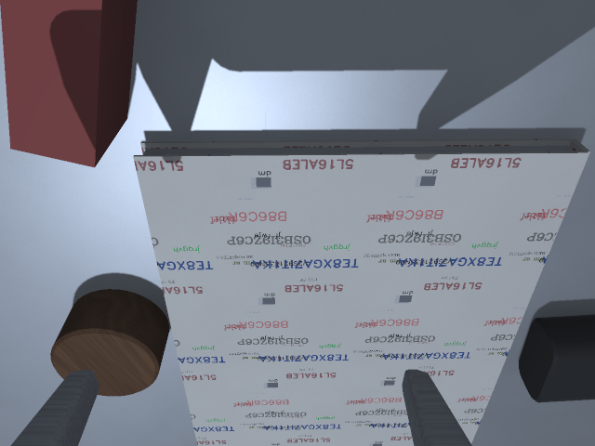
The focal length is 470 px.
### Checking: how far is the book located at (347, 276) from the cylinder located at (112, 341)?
They're about 9.3 centimeters apart.

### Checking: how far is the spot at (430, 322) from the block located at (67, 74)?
They're about 16.0 centimeters apart.

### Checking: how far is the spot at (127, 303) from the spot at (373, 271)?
They're about 10.0 centimeters apart.

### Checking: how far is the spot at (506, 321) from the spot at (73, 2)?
They're about 19.0 centimeters apart.

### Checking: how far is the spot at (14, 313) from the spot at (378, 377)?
They're about 16.5 centimeters apart.

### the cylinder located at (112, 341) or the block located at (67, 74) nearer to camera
It's the block.

